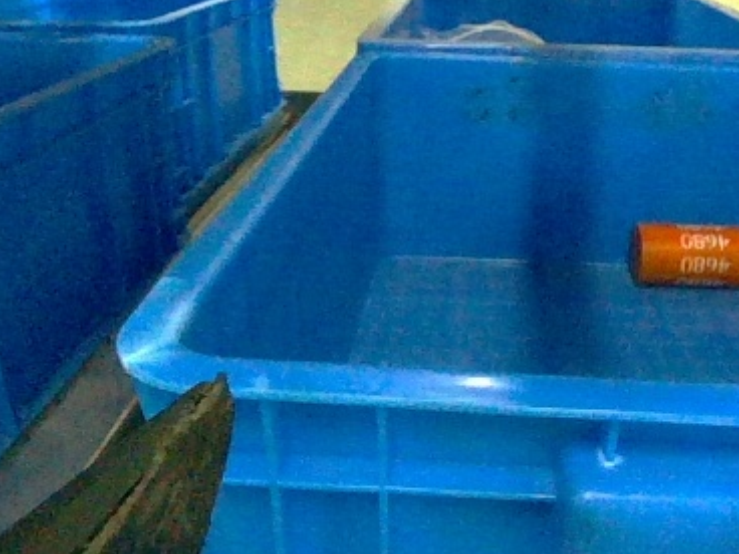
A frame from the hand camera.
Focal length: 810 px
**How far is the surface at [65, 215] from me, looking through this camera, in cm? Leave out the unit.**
47.6

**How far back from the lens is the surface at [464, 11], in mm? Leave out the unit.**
989

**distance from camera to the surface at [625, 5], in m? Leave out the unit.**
0.962

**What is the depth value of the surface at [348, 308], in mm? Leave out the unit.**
488

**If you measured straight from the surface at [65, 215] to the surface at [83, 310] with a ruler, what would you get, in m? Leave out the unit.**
0.062

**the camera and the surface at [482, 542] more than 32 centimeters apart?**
no

